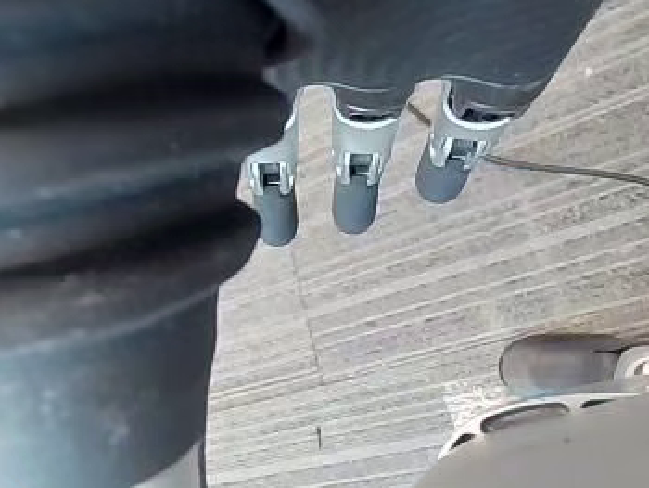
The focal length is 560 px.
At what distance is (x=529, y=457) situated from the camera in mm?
128

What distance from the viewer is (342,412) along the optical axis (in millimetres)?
678

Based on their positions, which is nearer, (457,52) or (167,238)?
(167,238)

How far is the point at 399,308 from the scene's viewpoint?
66.4 centimetres

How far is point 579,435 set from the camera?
144 millimetres

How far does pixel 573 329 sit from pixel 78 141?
628mm

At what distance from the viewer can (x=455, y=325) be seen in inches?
25.26

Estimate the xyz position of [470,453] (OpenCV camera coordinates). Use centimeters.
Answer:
(3.5, 5.1, 14.0)

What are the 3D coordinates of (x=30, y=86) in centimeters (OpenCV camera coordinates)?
(-2.5, -1.3, 4.5)

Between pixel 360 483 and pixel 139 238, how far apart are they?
0.680 metres

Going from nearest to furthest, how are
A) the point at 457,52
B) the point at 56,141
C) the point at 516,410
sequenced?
the point at 56,141 < the point at 457,52 < the point at 516,410

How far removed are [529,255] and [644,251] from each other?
98 mm

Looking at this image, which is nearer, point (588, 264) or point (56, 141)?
point (56, 141)

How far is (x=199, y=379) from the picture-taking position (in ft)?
0.203

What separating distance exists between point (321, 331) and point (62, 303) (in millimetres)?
656

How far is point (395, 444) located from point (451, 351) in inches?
5.01

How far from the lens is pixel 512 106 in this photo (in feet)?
0.434

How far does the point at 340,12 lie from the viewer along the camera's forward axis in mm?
77

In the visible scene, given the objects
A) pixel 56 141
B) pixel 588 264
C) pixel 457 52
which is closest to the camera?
pixel 56 141

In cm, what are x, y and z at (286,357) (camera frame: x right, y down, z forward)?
(-4.9, 14.6, 70.9)

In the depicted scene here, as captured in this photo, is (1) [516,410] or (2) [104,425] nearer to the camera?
(2) [104,425]

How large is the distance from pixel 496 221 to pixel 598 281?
0.111 meters

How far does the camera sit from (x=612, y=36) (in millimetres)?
618
